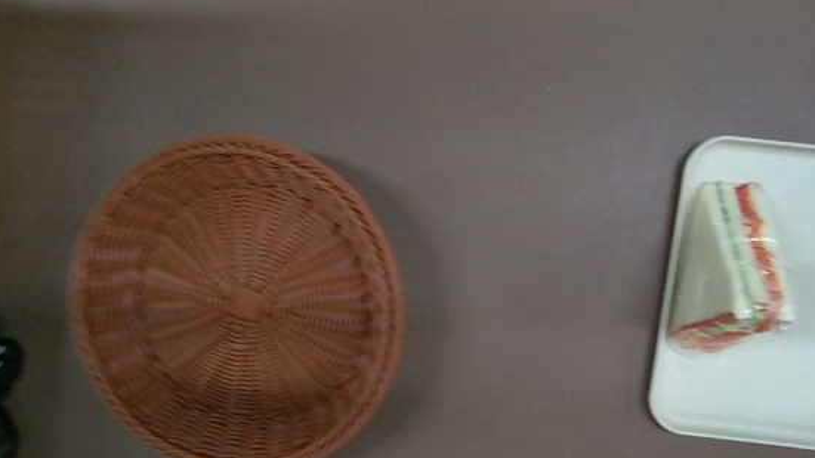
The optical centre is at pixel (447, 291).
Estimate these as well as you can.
Question: In the camera's frame, with x right, y down, z forward, what is the (x, y, z) position of the sandwich in mm?
Answer: (219, -19, 440)

